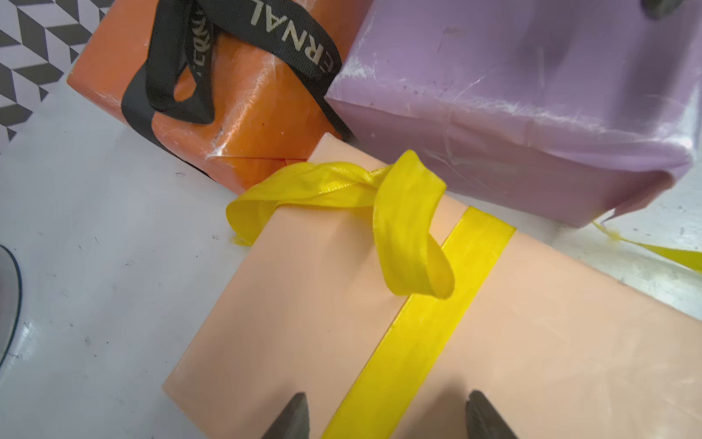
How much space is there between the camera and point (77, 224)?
0.27 meters

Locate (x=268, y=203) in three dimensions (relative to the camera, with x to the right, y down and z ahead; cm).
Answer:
(-3.8, -0.7, 13.9)

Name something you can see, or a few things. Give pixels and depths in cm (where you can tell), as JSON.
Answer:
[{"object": "black bow", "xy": [184, 68], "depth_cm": 15.0}, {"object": "orange box", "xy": [248, 104], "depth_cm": 14.4}, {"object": "yellow ribbon", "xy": [405, 225]}]

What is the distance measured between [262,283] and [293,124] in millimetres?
87

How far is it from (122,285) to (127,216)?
0.05 metres

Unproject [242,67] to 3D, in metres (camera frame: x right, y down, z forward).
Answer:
(-0.053, -0.070, 0.148)

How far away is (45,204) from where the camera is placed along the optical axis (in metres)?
0.29

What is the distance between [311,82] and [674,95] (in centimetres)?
15.2

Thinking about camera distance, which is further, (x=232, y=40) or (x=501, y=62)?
(x=232, y=40)

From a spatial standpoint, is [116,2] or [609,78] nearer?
[609,78]

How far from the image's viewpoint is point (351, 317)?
0.371ft

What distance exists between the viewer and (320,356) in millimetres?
112

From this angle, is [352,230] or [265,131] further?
[265,131]

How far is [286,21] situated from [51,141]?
32.0cm

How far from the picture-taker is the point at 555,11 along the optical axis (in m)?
0.12

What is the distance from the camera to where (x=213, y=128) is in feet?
0.47

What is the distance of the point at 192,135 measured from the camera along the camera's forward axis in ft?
0.48

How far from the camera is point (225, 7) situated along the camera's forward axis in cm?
14.5
